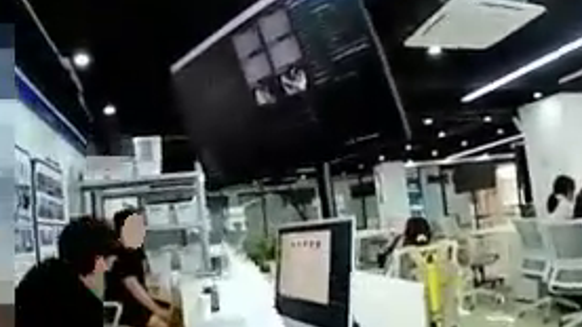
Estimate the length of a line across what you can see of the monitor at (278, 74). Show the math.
Real size ≈ 34.9 cm
Endpoints: (252, 6), (313, 164)
Apparent size = √((313 - 252)² + (164 - 6)²) = 169 px
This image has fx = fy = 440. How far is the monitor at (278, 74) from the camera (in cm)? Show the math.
Depth = focal length · real size / apparent size = 440 · 34.9 / 169 = 90.9 cm
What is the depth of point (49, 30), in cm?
313.3
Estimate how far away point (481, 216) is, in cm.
496.0
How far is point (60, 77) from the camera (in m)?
3.782
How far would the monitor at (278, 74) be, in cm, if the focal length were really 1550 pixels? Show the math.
Depth = focal length · real size / apparent size = 1550 · 34.9 / 169 = 320.1 cm
